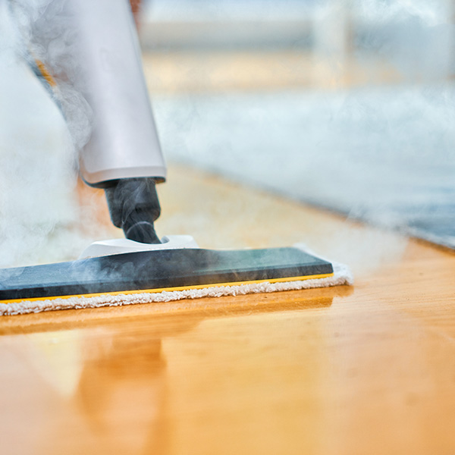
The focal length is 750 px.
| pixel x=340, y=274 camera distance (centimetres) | 63.2 |
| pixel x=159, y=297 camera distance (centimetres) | 58.8 |
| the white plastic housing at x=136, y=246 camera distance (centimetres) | 62.5 |
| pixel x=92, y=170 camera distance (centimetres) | 65.5 |
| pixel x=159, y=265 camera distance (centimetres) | 60.7 |
